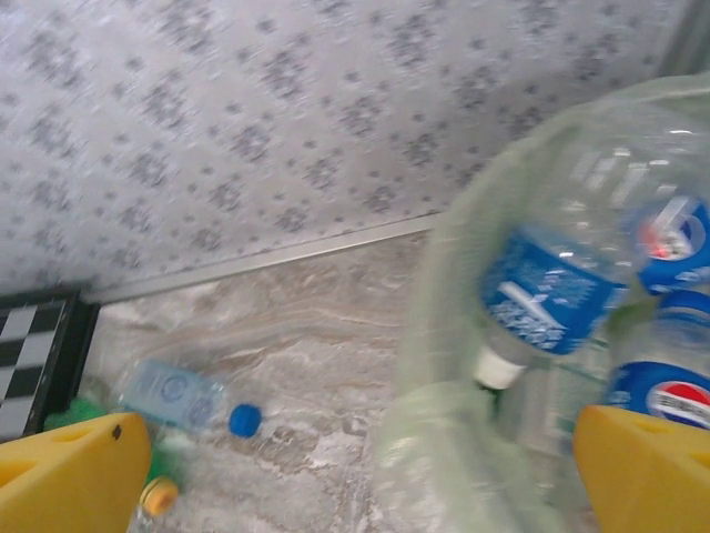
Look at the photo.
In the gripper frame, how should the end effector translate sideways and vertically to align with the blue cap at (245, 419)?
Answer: 10.9 cm left and 24.6 cm down
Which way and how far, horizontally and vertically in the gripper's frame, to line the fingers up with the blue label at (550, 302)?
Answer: 9.3 cm right and 3.2 cm down
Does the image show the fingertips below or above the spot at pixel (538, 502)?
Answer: above
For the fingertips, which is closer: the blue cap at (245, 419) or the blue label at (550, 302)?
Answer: blue label
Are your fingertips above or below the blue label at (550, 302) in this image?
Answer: below
